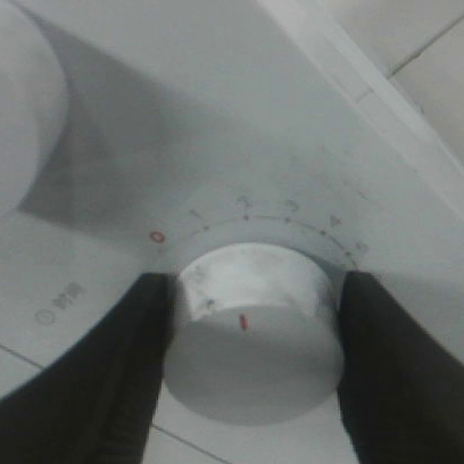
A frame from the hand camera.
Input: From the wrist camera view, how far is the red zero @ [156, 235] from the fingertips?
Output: 0.027 metres
